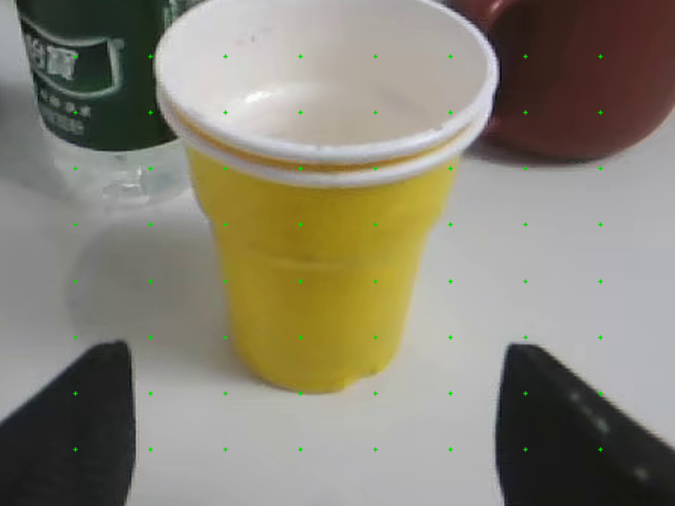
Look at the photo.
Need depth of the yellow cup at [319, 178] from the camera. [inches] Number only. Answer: 5.0
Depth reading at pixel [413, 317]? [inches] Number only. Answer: 8.2
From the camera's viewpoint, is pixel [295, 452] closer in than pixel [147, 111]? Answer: Yes
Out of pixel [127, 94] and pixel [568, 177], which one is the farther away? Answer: pixel [568, 177]
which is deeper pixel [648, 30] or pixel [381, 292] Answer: pixel [648, 30]
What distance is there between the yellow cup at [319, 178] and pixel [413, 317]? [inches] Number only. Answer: 3.5
